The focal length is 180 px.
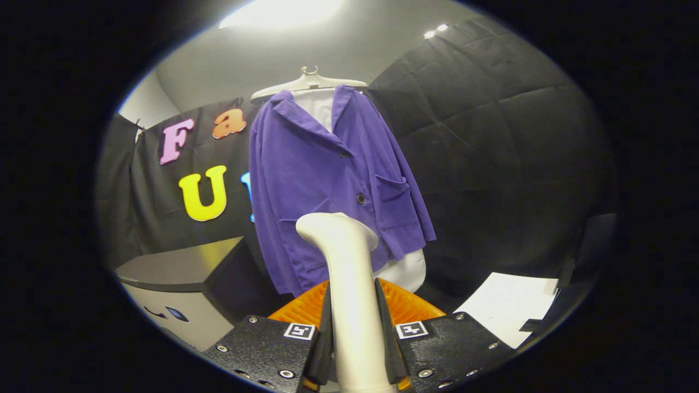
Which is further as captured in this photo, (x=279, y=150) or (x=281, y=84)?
(x=281, y=84)

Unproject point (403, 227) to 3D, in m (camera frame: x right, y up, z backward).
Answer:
(0.117, -0.066, -0.409)

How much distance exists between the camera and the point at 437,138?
0.73 metres

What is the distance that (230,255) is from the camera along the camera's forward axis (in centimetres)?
26.5

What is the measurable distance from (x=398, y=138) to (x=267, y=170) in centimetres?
84.0

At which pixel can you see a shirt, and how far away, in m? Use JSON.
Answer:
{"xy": [319, 106], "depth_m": 0.416}

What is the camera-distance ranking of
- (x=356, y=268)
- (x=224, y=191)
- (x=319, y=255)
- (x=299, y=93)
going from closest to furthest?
(x=356, y=268), (x=319, y=255), (x=299, y=93), (x=224, y=191)

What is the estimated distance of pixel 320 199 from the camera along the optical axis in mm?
378

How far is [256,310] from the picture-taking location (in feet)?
0.77

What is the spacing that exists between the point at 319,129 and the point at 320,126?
1.2cm

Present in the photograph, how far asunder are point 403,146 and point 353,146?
2.149 ft

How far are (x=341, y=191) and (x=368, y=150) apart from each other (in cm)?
13.5

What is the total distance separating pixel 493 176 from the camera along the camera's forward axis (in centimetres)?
53.4

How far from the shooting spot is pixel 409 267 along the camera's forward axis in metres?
0.39

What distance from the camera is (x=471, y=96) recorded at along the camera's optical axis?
0.48 m

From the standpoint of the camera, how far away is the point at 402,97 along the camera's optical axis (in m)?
0.83

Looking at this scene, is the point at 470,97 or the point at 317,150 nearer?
the point at 317,150

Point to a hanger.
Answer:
[308,82]

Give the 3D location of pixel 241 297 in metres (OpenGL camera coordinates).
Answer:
(-0.186, -0.178, -0.213)
